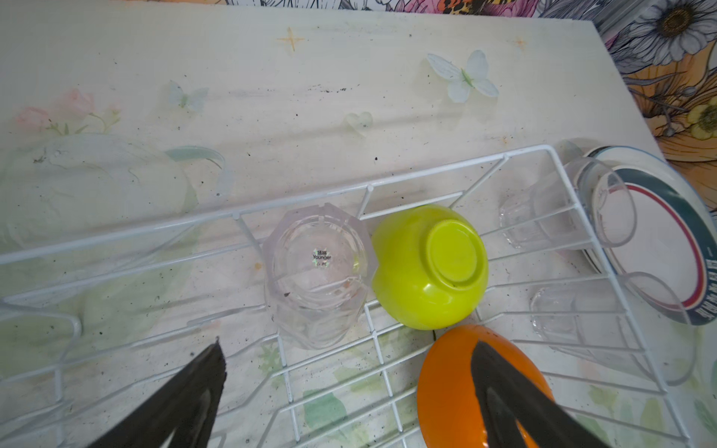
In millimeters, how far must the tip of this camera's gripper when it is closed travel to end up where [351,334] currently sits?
159

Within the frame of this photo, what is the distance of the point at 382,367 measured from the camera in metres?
0.24

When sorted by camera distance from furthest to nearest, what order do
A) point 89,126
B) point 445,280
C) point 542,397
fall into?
point 89,126, point 445,280, point 542,397

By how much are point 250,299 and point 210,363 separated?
0.516 feet

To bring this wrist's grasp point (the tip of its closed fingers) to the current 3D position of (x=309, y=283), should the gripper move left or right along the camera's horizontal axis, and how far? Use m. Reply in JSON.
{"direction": "left", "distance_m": 0.021}

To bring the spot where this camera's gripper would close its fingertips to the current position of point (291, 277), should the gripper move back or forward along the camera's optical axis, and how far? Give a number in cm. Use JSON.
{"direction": "forward", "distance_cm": 4.4}

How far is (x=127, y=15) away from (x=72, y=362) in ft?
1.09

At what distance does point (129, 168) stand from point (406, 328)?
0.31 m

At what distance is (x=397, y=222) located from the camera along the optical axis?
224mm

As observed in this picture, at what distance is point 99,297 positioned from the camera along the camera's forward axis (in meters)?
0.21

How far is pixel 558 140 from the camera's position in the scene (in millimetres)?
376

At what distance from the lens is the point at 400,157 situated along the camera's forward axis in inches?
12.17

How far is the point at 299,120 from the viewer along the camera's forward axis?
11.53 inches

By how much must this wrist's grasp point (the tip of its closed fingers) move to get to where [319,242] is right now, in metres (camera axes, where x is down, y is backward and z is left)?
(-0.036, -0.055, 0.017)

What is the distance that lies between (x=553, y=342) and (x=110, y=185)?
0.46m

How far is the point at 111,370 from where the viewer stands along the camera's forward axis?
0.20 metres

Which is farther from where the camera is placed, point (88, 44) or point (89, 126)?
point (88, 44)

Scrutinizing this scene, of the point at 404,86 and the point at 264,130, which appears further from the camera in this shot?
the point at 404,86

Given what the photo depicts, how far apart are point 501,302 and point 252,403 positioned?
27.2cm

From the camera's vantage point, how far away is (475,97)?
0.36 m

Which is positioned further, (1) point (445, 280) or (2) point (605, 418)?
(2) point (605, 418)

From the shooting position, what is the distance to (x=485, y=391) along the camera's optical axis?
88 millimetres

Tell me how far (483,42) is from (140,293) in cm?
53.8

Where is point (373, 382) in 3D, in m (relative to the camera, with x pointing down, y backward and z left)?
(0.146, -0.236, -0.023)

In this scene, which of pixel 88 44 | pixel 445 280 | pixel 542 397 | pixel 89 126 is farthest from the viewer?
pixel 88 44

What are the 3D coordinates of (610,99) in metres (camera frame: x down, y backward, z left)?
(-0.184, -0.427, -0.444)

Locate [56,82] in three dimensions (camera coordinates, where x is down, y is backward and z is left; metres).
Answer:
(-0.123, -0.248, 0.289)
